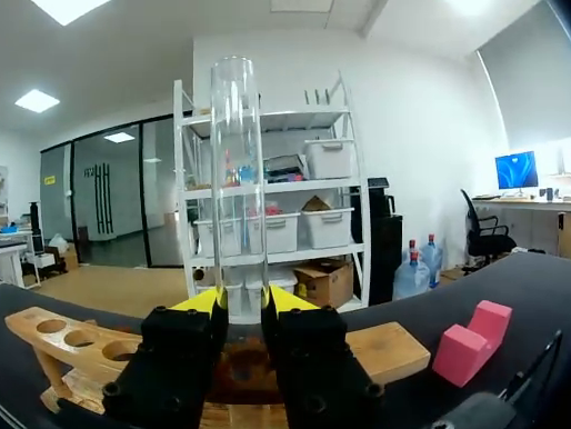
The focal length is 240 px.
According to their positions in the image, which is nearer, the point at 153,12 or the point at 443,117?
the point at 153,12

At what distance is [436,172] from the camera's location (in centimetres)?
192.6

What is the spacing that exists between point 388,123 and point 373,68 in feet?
1.874

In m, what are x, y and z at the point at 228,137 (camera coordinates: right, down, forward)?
(-0.024, -0.034, 0.096)

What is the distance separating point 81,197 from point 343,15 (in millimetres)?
4470

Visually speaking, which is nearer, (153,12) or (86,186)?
(153,12)

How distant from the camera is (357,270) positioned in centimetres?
159.8

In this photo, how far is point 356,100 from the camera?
1.845 meters

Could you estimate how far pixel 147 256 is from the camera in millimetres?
3027

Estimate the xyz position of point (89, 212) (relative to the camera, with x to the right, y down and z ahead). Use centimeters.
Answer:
(-318.1, 1.4, 286.8)

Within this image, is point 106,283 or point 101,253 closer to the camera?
point 106,283

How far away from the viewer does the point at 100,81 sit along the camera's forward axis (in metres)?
2.024

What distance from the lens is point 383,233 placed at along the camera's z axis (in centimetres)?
162.5

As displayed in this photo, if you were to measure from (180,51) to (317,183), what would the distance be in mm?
2150

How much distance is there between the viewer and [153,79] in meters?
2.397

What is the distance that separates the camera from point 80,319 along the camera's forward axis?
20.6 centimetres

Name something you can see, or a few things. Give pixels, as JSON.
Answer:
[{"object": "clear glass test tube", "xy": [237, 167]}]

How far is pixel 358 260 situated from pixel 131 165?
129.10 inches
